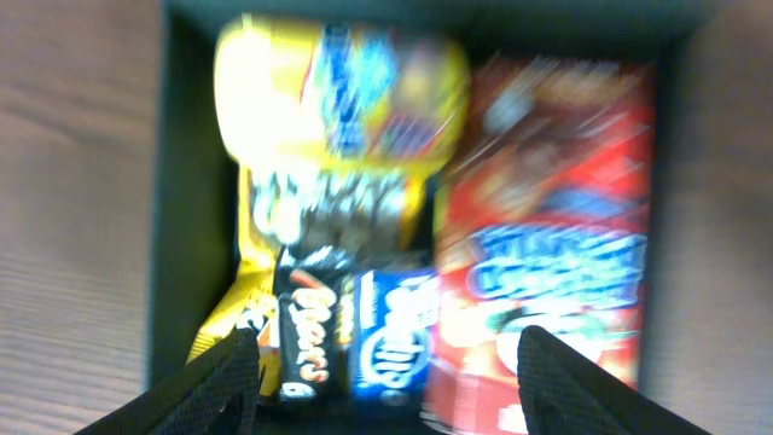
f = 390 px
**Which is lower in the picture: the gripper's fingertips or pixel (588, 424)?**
Pixel (588, 424).

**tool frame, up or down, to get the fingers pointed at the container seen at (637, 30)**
Up.

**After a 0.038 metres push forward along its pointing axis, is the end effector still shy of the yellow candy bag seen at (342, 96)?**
Yes.

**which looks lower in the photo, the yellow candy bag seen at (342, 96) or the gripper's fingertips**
The gripper's fingertips.

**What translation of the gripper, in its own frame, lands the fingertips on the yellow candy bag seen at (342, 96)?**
0.015 metres to the left; 0.052 metres up; 0.075 metres forward.

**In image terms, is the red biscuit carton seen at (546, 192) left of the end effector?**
No.

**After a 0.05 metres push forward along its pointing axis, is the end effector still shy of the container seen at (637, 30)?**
Yes.

